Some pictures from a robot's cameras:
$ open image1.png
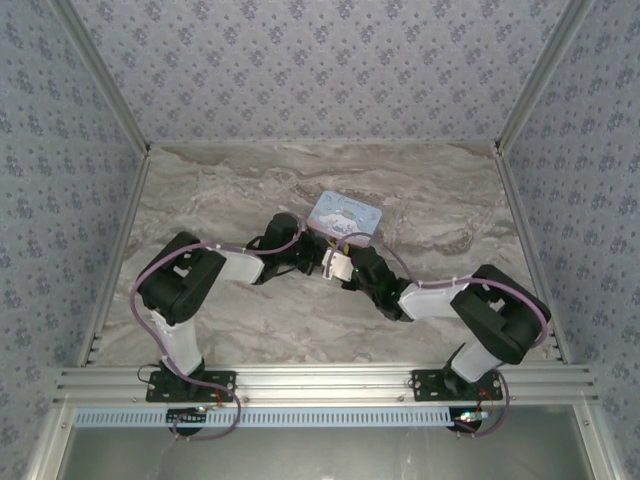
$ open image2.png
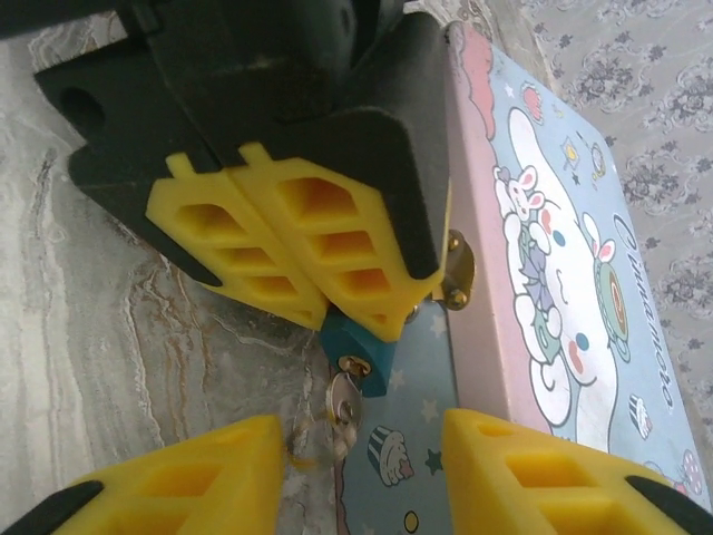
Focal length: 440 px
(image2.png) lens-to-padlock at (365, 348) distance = 0.10 metres
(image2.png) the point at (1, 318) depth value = 0.10 metres
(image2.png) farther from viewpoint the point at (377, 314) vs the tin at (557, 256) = the tin at (557, 256)
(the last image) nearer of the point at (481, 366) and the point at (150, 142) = the point at (150, 142)
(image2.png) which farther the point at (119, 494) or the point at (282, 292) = the point at (282, 292)
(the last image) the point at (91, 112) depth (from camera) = 0.06 metres
